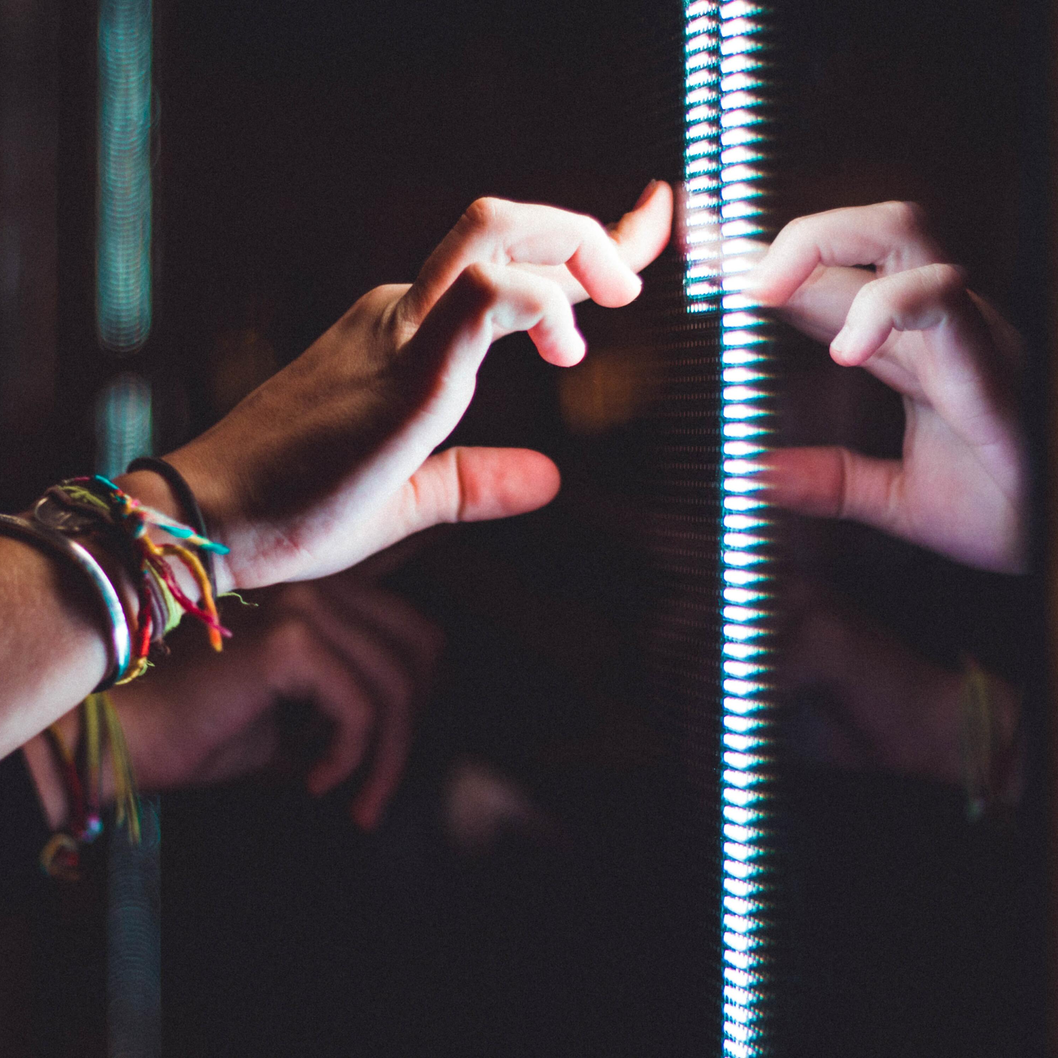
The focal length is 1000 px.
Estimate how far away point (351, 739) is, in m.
0.406
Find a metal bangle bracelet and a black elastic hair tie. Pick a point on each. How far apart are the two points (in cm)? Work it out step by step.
Metal bangle bracelet: at (81, 563), depth ≈ 30.8 cm
Black elastic hair tie: at (184, 500), depth ≈ 33.2 cm
Difference in the image plane ≈ 3.3 cm
Depth difference = 33.2 - 30.8 = 2.4 cm
Straight-line distance = sqrt(difference in the image plane^2 + depth difference^2) = sqrt(3.3^2 + 2.4^2) = 4.1 cm
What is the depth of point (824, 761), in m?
0.273
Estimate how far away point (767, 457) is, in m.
0.275
